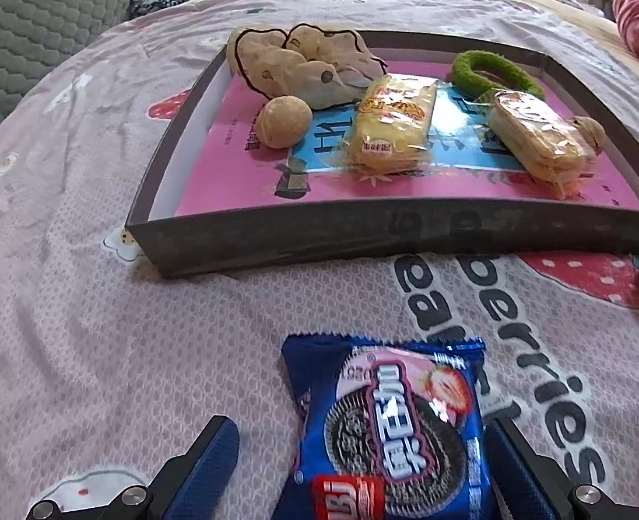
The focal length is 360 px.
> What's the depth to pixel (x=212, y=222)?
Maybe 14.4 centimeters.
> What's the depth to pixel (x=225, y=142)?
Maybe 22.3 centimeters.
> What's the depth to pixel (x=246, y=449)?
Maybe 10.8 centimeters.
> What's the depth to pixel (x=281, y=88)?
Maybe 21.7 centimeters.
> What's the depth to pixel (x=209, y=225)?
Maybe 14.5 centimeters.
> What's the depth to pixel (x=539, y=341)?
Maybe 12.5 centimeters.
